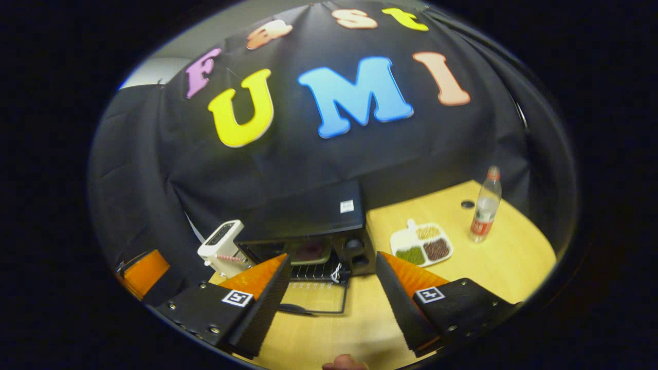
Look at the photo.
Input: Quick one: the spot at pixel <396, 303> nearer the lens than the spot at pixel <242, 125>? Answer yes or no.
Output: Yes.
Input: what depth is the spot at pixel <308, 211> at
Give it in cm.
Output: ~42.1 cm.
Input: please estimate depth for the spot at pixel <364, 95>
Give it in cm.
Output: ~46.7 cm.
